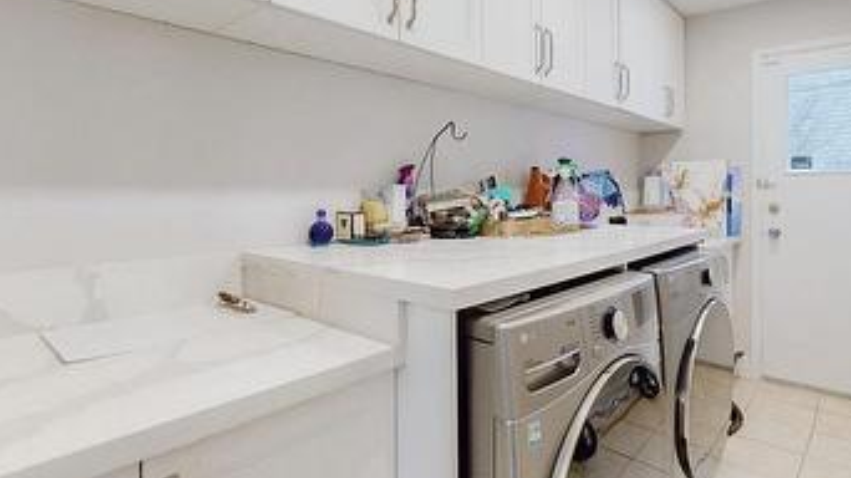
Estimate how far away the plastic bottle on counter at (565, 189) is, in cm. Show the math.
Opposite edges: (565, 160), (565, 227)
Physical size ≈ 28.7 cm
Size in the image = 227 - 160 = 67 px
Focal length ≈ 510 px
Depth = focal length · physical size / size in the image = 510 · 28.7 / 67 = 218.5 cm
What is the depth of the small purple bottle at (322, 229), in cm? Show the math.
Opposite edges: (320, 208), (320, 246)
Physical size ≈ 11.4 cm
Size in the image = 246 - 208 = 38 px
Depth = focal length · physical size / size in the image = 510 · 11.4 / 38 = 153.0 cm
